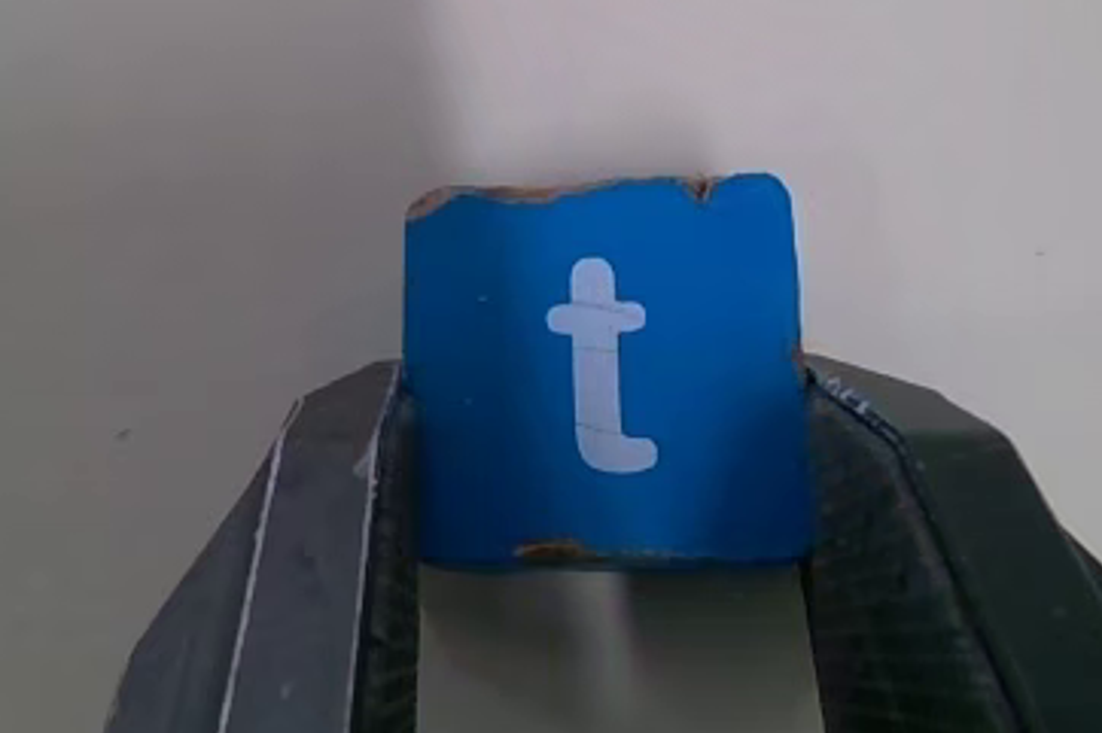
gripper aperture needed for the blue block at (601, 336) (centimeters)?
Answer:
3.1 cm
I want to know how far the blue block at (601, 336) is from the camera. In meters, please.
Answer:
0.096 m
